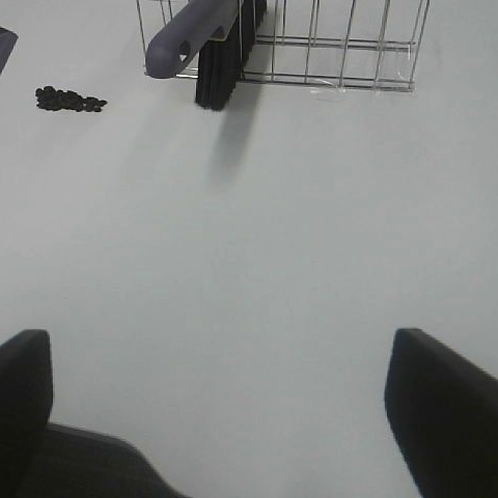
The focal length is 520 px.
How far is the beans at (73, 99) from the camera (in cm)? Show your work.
Actual span: about 7.6 cm
Edges: (36, 98), (103, 100)
Span in pixels = sqrt((103 - 36)^2 + (100 - 98)^2) = 67 px
Distance from the camera = focal length * actual span / span in pixels = 520 * 7.6 / 67 = 59.0 cm
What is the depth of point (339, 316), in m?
0.385
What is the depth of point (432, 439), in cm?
10.0
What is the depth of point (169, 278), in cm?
41.5
